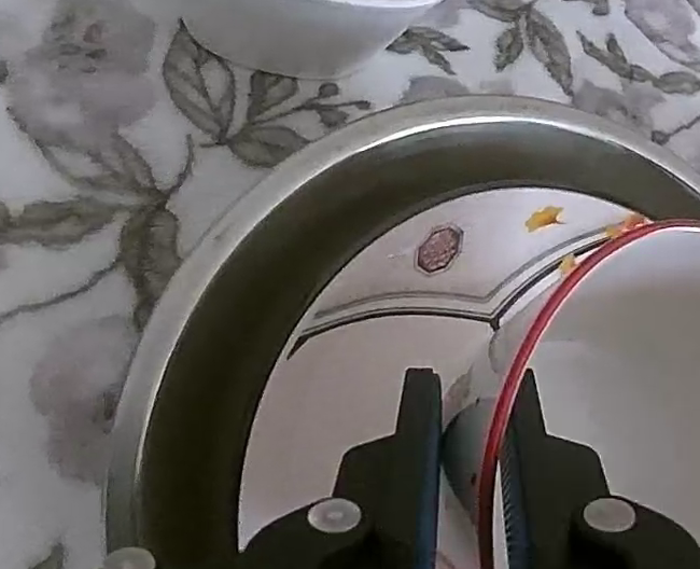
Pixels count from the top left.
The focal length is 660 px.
range to the steel pan at [210, 297] = 5.6 in
viewer distance to the red-rimmed plate at [683, 396] = 6.2 in
further back: the spot at pixel [400, 154] or the spot at pixel [96, 196] = the spot at pixel [96, 196]
the spot at pixel [685, 431]–the steel pan at [210, 297] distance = 5.0 in
